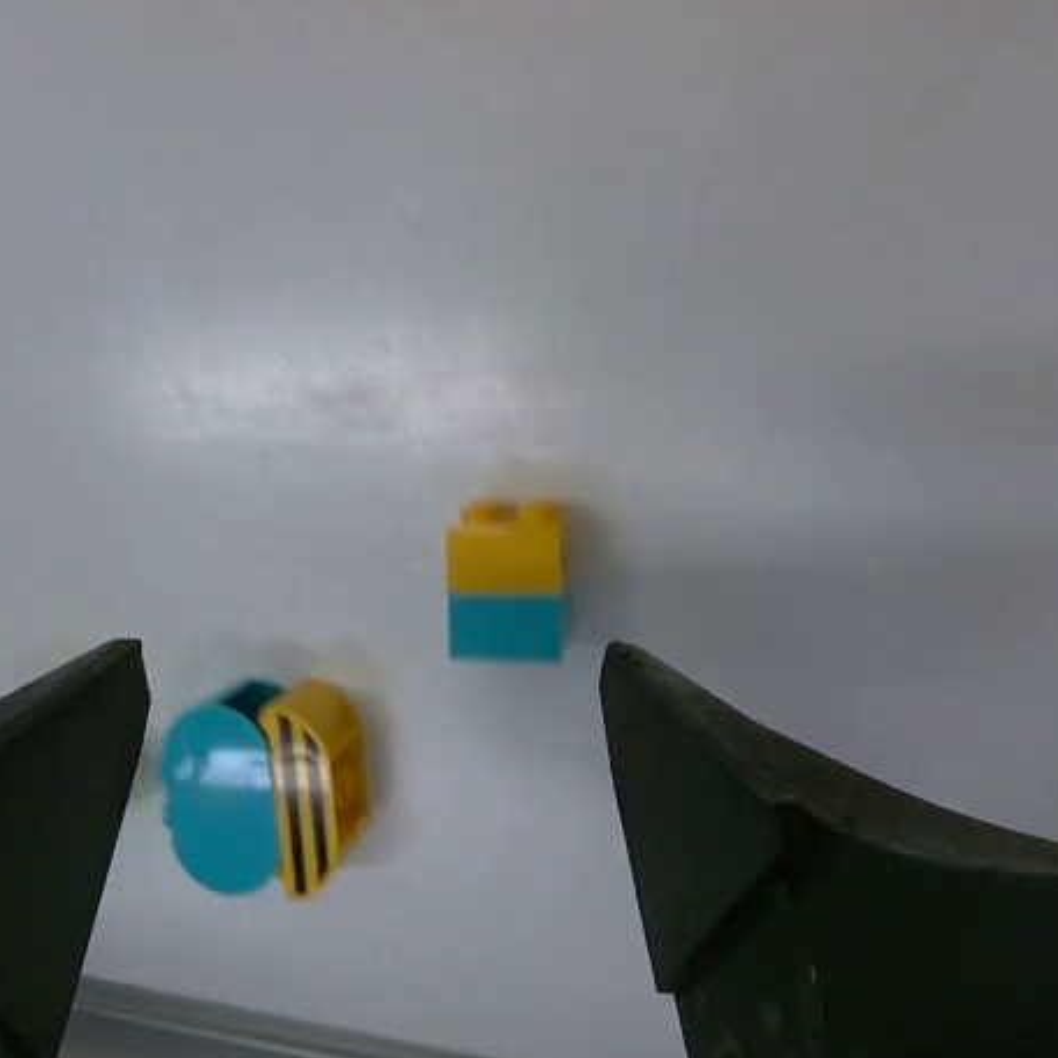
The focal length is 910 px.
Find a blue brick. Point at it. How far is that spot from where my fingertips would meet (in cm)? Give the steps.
Where the fingertips would meet: pixel (369, 667), depth: about 14.9 cm
Blue brick: pixel (490, 627), depth: about 25.6 cm
Forward = object depth - fingertip depth = 25.6 - 14.9 = 10.7 cm
Right of the fingertips: about 3.0 cm
Down from the fingertips: about 0.3 cm
Distance = sqrt(forward^2 + right^2 + down^2) = sqrt(10.7^2 + 3.0^2 + 0.3^2) = 11.1 cm
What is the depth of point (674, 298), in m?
0.259
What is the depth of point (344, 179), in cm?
28.0
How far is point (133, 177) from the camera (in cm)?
29.8
